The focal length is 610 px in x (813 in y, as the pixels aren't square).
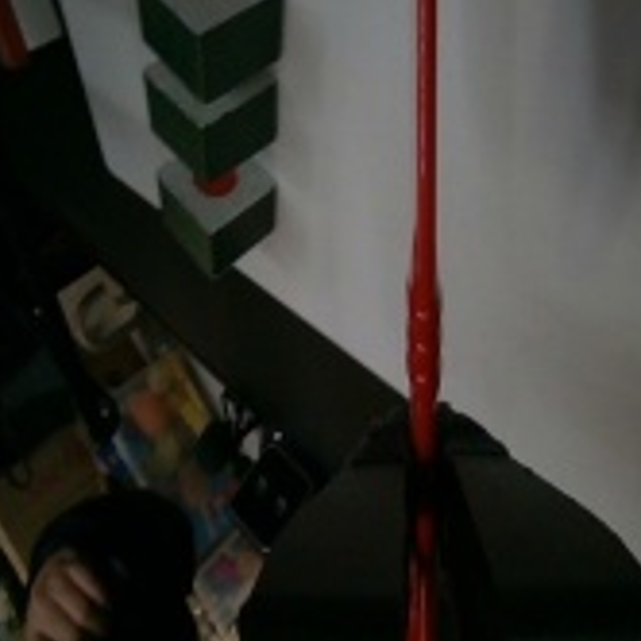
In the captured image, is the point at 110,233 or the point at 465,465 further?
the point at 110,233

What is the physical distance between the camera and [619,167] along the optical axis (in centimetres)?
14.8

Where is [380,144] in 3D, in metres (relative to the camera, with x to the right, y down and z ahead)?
(0.021, -0.045, 0.208)

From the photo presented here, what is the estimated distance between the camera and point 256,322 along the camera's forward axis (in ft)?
1.091

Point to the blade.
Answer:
(422,222)

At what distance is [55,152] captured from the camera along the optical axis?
464 millimetres

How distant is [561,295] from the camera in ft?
0.577

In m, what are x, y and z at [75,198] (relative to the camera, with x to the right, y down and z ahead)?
(-0.185, -0.068, 0.476)

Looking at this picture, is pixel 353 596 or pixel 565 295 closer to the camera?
pixel 353 596

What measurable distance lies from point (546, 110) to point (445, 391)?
0.101m

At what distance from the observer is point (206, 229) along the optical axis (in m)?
0.253

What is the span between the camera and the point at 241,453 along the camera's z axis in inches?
16.24

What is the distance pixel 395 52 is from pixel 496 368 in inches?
3.40

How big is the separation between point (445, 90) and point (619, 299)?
67mm

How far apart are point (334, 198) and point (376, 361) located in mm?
57

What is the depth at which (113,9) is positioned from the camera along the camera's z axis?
30.8cm

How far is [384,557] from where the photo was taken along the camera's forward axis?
0.082 metres
